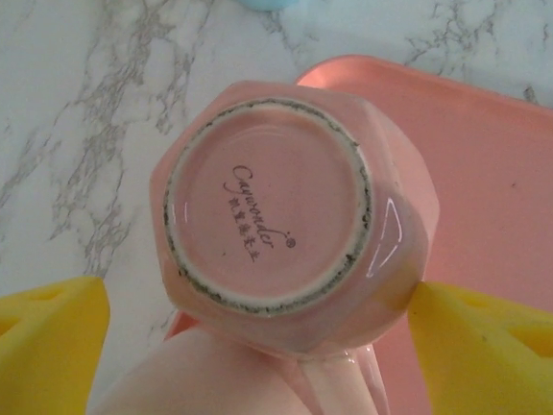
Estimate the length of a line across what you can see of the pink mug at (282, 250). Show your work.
True span ~ 5.9 cm
Endpoints: (263, 348), (315, 89)
Span in pixels = sqrt((315 - 263)**2 + (348 - 89)**2) = 264 px
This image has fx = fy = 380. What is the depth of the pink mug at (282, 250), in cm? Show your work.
Distance from the camera = focal length * true span / span in pixels = 380 * 5.9 / 264 = 8.5 cm
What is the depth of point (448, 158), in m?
0.174
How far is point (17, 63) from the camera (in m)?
0.286
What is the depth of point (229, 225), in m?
0.084
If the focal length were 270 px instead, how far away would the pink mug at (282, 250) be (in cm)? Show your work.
Distance from the camera = focal length * true span / span in pixels = 270 * 5.9 / 264 = 6.0 cm
